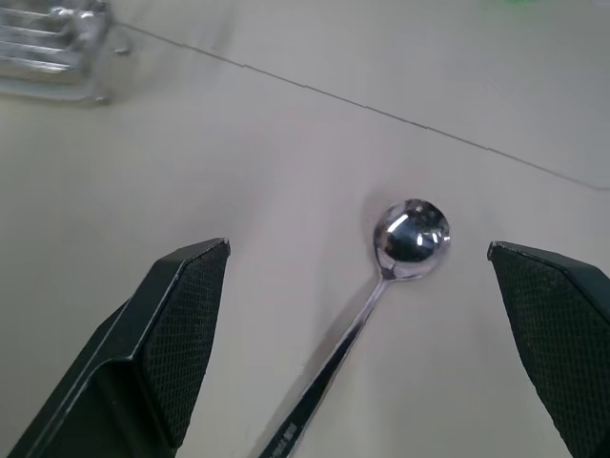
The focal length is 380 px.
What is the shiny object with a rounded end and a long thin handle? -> A metal spoon.
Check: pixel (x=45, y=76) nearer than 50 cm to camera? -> yes
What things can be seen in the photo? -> A spoon, a clear ridged object, a pale surface and two dark gripper fingers.
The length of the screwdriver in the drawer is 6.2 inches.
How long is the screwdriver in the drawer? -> 6.2 inches.
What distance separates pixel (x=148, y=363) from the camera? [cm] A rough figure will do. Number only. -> 6
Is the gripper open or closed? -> It is open.
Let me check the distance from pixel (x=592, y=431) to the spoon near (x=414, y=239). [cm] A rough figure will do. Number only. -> 15
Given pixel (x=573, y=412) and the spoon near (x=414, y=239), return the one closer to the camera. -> pixel (x=573, y=412)
